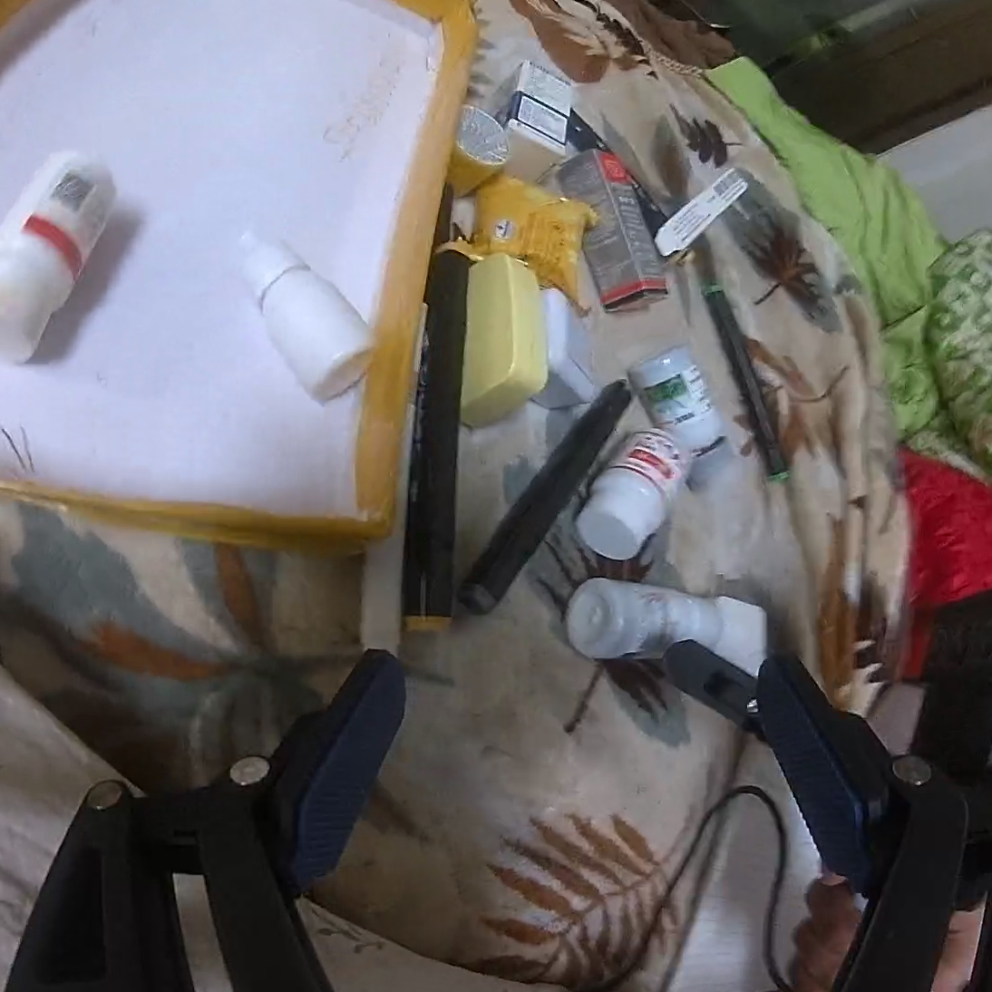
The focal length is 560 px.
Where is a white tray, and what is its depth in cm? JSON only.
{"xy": [240, 86], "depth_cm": 15.5}
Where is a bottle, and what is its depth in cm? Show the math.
Pixel: (633, 491)
Edge pixels: (595, 552), (671, 437)
Span in the image = √((671 - 595)² + (552 - 437)²) = 138 px
Physical span ≈ 6.4 cm
Depth = focal length × physical span / span in the image = 560 × 6.4 / 138 = 26.0 cm
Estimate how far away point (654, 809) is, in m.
0.242
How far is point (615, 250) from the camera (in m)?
0.277
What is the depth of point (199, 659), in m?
0.133
